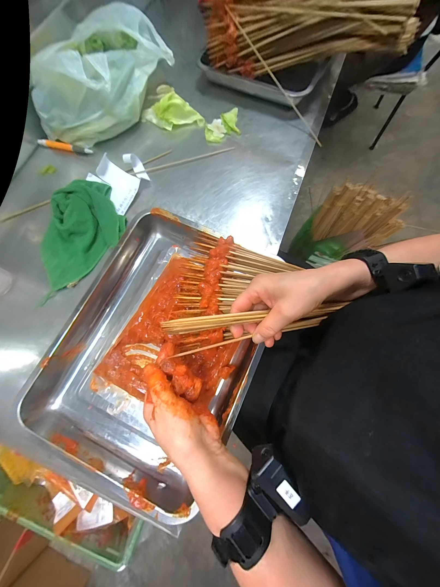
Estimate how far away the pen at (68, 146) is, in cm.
50.3
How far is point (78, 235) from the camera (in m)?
0.388
